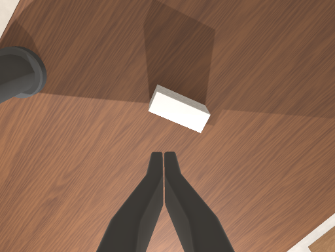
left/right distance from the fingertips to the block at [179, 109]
Right 2.8 cm

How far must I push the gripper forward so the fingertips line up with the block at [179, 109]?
25.5 cm

